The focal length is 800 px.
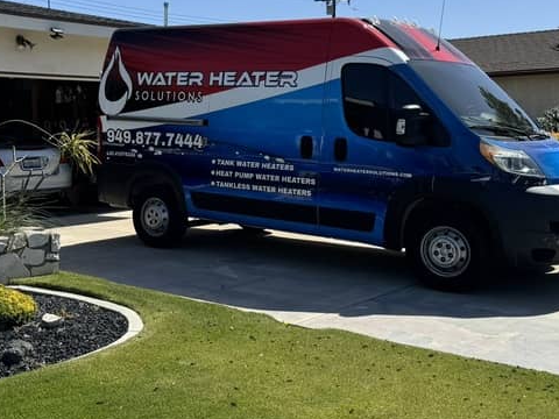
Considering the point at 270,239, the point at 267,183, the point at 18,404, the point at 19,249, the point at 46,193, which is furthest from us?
the point at 46,193

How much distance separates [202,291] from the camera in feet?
26.0

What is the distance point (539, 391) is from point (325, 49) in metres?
4.76

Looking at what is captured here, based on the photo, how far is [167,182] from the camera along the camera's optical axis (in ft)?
33.2

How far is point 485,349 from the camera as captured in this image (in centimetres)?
611

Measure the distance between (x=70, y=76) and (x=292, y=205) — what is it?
7281mm

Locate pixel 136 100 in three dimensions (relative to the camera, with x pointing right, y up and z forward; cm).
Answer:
(-186, 142, 1033)

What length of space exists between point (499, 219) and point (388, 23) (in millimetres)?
2499

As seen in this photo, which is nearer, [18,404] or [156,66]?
[18,404]

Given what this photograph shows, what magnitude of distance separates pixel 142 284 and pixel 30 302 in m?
2.09

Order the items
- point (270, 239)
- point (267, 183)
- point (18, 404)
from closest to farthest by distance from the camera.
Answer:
point (18, 404)
point (267, 183)
point (270, 239)

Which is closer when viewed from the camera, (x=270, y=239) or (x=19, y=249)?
(x=19, y=249)

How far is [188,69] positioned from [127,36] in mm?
1253

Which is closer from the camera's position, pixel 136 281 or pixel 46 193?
pixel 136 281

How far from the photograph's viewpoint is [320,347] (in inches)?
232

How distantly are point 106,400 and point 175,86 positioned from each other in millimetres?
6023

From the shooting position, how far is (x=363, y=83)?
8.50 metres

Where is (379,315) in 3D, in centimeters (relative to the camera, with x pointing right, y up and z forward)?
(85, -91, 709)

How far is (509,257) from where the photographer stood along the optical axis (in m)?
7.72

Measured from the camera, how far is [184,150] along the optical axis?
9.89m

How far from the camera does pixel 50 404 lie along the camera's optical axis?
445 centimetres

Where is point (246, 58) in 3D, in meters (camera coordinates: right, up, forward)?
(-0.39, 1.77, 9.34)

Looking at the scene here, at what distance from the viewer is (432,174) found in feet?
26.4
